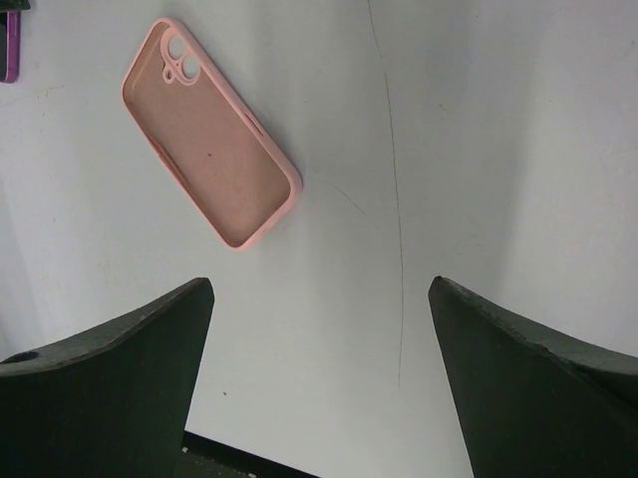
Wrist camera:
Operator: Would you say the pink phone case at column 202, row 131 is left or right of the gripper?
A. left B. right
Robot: A
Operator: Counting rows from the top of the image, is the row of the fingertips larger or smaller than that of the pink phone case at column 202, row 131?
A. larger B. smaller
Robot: A
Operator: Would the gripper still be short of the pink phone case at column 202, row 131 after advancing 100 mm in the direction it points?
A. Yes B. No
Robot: A
